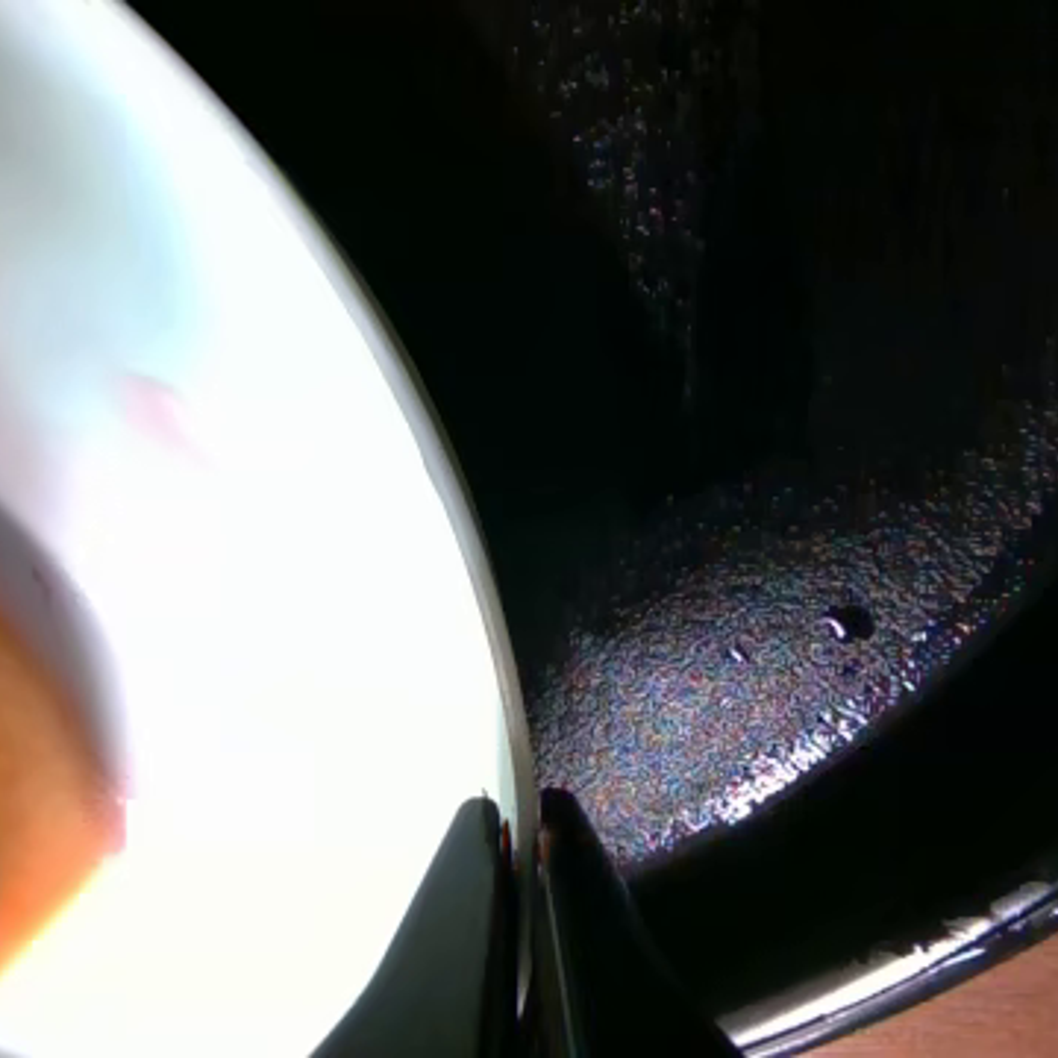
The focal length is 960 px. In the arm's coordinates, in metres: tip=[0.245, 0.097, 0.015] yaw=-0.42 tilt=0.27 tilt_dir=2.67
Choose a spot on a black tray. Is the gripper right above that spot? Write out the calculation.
Black tray: pixel (889, 354)
Spot straight below the gripper: (548, 729)
Error right in the picture ≈ 0.032 m
Error up in the picture ≈ 0.048 m
Picture right, in the arm's axes = (cos(yaw), sin(yaw)) = (cos(-0.42), sin(-0.42)) = (0.913, -0.408)
Picture up, in the arm's axes = (-sin(yaw), cos(yaw)) = (0.408, 0.913)
Move = error right × picture right + error up × picture up = 0.032 × (0.913, -0.408) + 0.048 × (0.408, 0.913) = (0.049, 0.031) m
Target = tip + move = (0.245, 0.097) + (0.049, 0.031) = (0.294, 0.128) m
Length of the move = √(0.049² + 0.031²) = 0.058 m
Lined up (within 0.02 m)? 0.058 ≥ 0.02, so no
